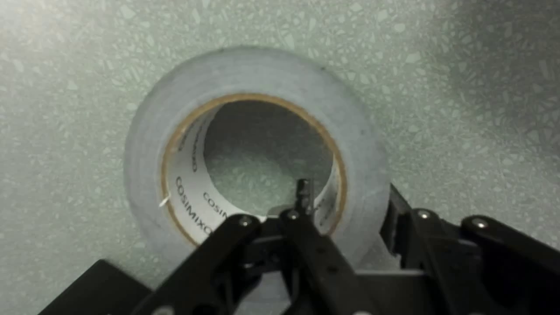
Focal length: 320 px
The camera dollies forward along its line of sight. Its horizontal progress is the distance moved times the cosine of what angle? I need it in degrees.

73°

